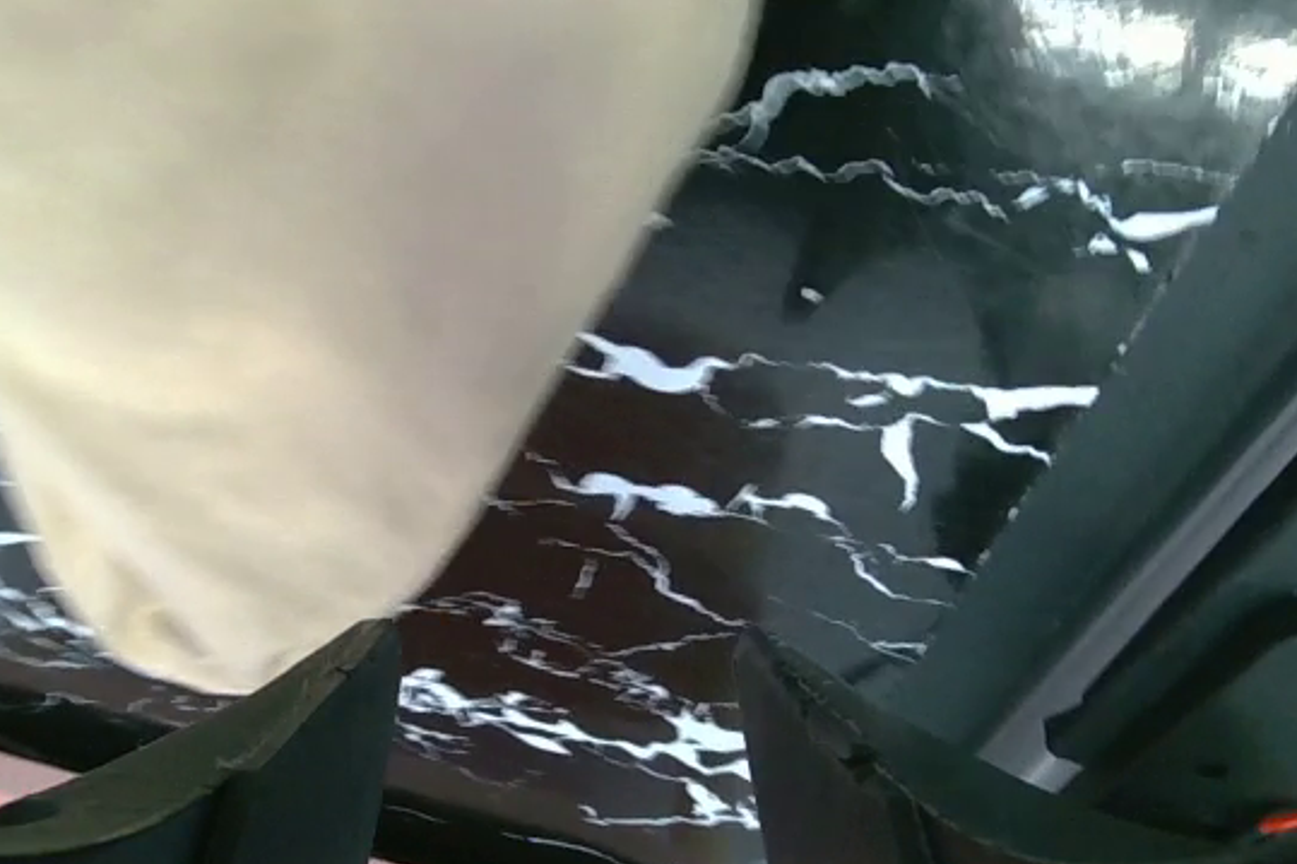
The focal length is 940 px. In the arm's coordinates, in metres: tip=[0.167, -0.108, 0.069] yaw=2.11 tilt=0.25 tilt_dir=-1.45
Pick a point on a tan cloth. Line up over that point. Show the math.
Tan cloth: at (261, 292)
Going straight down, the gripper lands at: (635, 424)
Gap right in the picture ≈ -0.072 m
Gap up in the picture ≈ 0.023 m
Picture right, in the arm's axes = (cos(yaw), sin(yaw)) = (cos(2.11), sin(2.11)) = (-0.513, 0.858)
Picture up, in the arm's axes = (-sin(yaw), cos(yaw)) = (-0.858, -0.513)
Move = gap right · picture right + gap up · picture up = -0.072 · (-0.513, 0.858) + 0.023 · (-0.858, -0.513) = (0.017, -0.074) m
Goal = tip + move = (0.167, -0.108) + (0.017, -0.074) = (0.184, -0.182) m
Length of the move = √(0.017² + (-0.074)²) = 0.076 m
Already lined up (within 0.02 m)? 0.076 ≥ 0.02, so no
